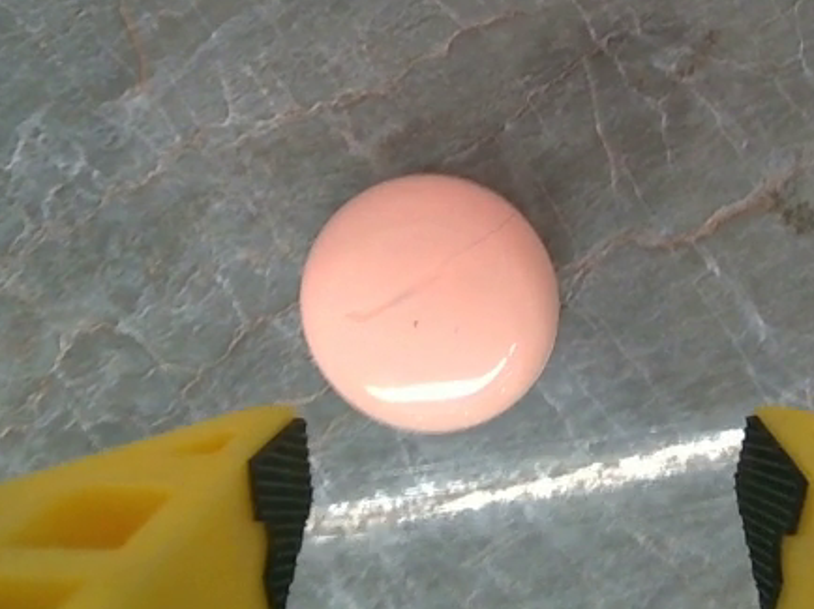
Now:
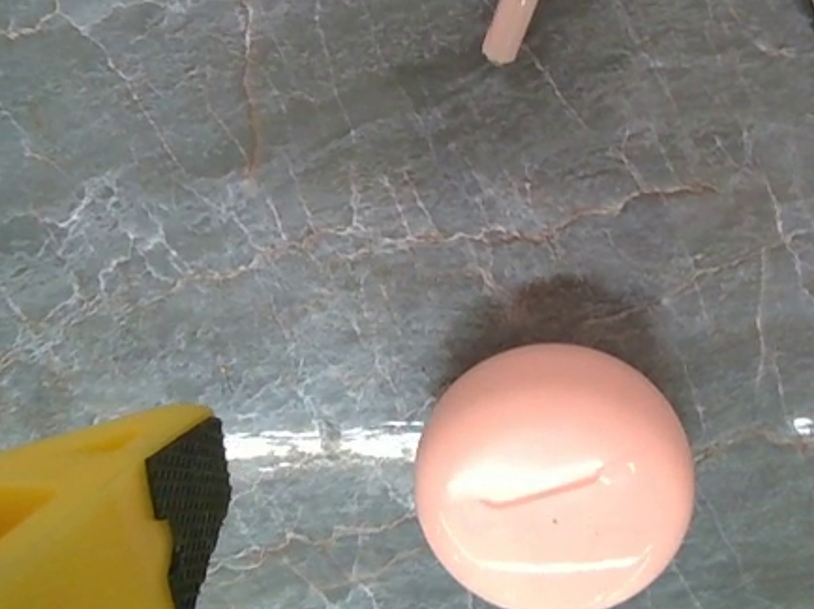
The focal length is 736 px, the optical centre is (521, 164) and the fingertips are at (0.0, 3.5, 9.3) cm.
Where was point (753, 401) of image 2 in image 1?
[614, 208]
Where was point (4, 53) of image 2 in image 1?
out of view
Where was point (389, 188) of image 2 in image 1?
[252, 76]
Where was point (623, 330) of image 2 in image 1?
[478, 162]
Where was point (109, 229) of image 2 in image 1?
[43, 163]
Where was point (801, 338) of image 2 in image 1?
[643, 136]
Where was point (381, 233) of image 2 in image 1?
[254, 117]
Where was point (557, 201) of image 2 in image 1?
[392, 55]
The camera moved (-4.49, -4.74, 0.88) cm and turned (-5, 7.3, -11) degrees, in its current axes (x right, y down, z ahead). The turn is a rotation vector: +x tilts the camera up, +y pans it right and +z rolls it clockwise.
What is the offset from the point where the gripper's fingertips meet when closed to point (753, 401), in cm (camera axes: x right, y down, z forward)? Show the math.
Same point in image 1: (614, 208)
Lens distortion: small
With the camera's turn undone = (614, 208) rotated by (5, -7.3, 11) degrees = (516, 152)
Shift in y = 152 - 401 = -249 px
Pixels from centre = 152 - 164 = -12 px
Depth = (focal length * move down - pixels from centre * move ahead) / shift = (736 * (-4.74) - (-12) * 0.88) / (-249) = (-3488.64 - (-10.56)) / (-249) = -3478.08 / (-249) = 14.0 cm
Right of the camera = (x - centre x) * depth / focal length = (753 - 521) * 14.0 / 736 = 4.4 cm
Down from the camera = (y - centre y) * depth / focal length = (401 - 164) * 14.0 / 736 = 4.5 cm
Offset = (right, down, depth) - fingertips = (4.4, 4.5, 14.0) - (0.0, 3.5, 9.3) = (4.4, 1.0, 4.7) cm
Between the fingers? no
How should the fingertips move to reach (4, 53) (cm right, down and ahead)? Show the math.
Same point in image 1: out of view, so can't triangulate
Depth ~ 12.9 cm
Right of the camera = (x - centre x) * depth / focal length = (4 - 521) * 12.9 / 736 = -9.1 cm
Down from the camera = (y - centre y) * depth / focal length = (53 - 164) * 12.9 / 736 = -1.9 cm
Offset = (right, down, depth) - fingertips = (-9.1, -1.9, 12.9) - (0.0, 3.5, 9.3) = (-9.1, -5.4, 3.6) cm
Between the fingers? no
